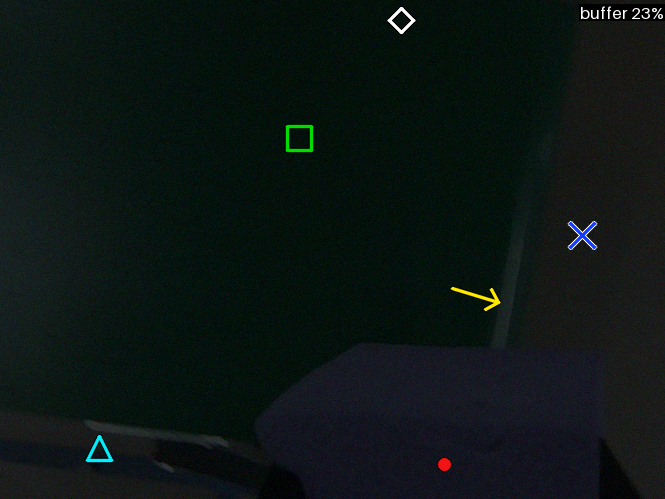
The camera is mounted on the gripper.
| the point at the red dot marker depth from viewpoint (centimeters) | 13.6 |
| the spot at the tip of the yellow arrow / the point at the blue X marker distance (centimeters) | 8.1 |
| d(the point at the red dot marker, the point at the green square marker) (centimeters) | 11.5 |
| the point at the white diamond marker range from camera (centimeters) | 21.1 |
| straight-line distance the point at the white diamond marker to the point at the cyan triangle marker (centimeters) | 21.9 |
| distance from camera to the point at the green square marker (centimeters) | 21.8 |
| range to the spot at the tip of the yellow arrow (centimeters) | 22.0 |
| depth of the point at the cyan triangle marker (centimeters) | 31.4 |
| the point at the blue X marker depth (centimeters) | 28.2 |
